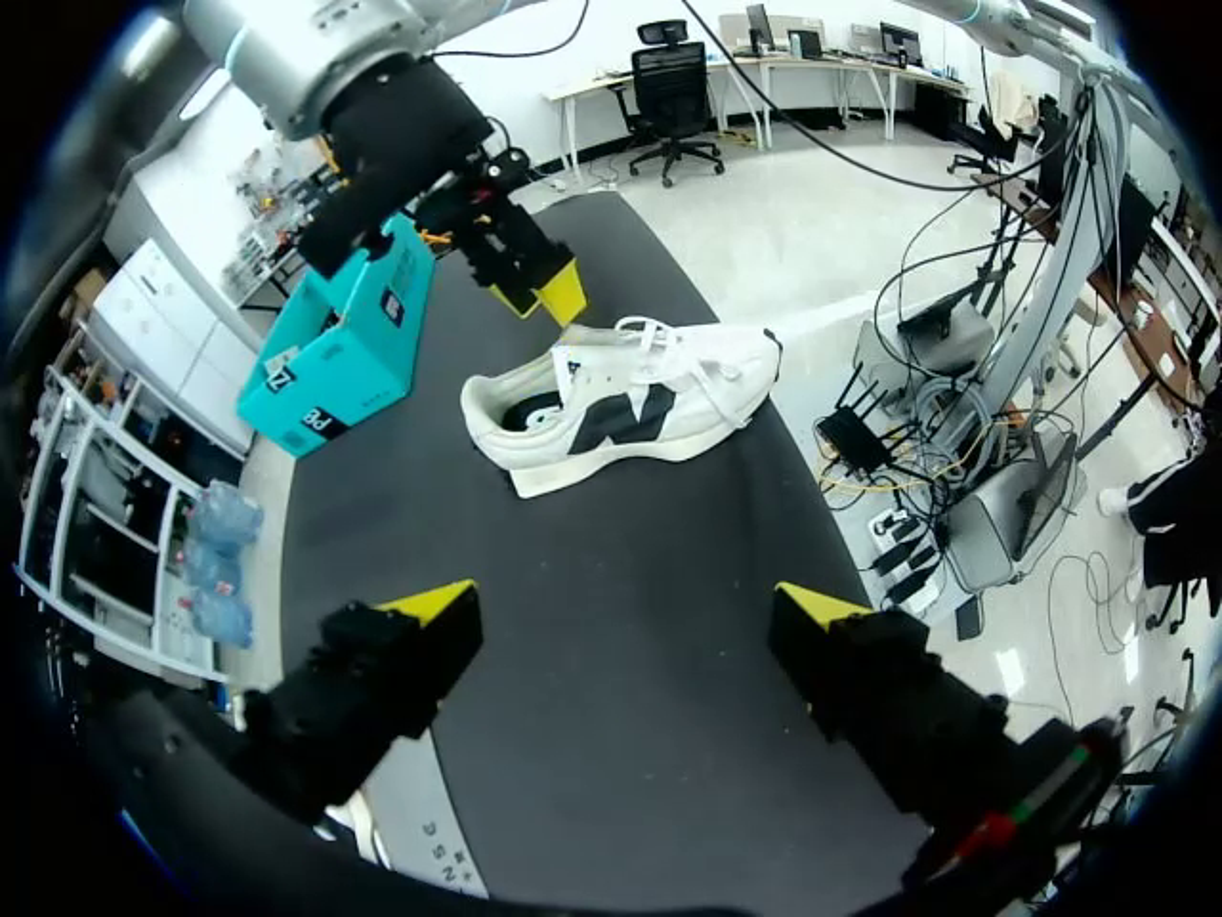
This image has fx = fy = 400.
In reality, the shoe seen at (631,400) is 116 mm wide.
